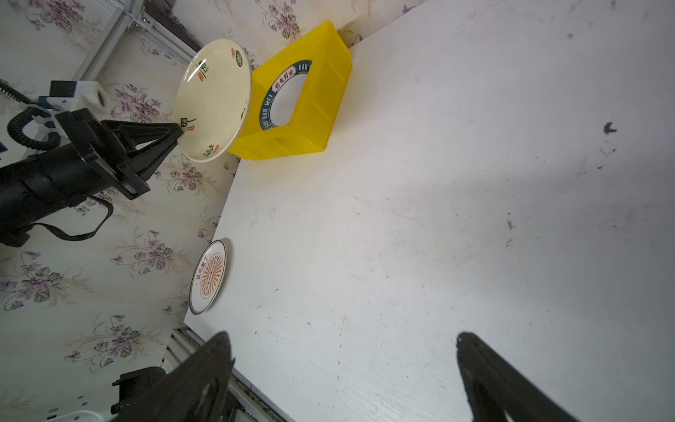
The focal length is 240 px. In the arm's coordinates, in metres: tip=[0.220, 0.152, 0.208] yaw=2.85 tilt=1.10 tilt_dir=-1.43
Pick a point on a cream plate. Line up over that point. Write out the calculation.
Cream plate: pixel (212, 107)
Where the gripper would land: (469, 341)
Gap right in the picture ~ -0.215 m
Gap up in the picture ~ 0.270 m
Picture right, in the arm's axes = (cos(yaw), sin(yaw)) = (cos(2.85), sin(2.85)) = (-0.958, 0.287)
Picture up, in the arm's axes = (-sin(yaw), cos(yaw)) = (-0.287, -0.958)
Move = gap right * picture right + gap up * picture up = -0.215 * (-0.958, 0.287) + 0.270 * (-0.287, -0.958) = (0.128, -0.320) m
Goal = tip + move = (0.220, 0.152) + (0.128, -0.320) = (0.348, -0.168) m
Length of the move = sqrt(0.128**2 + (-0.320)**2) = 0.345 m
Lined up before the move (within 0.02 m)? 0.345 >= 0.02, so no
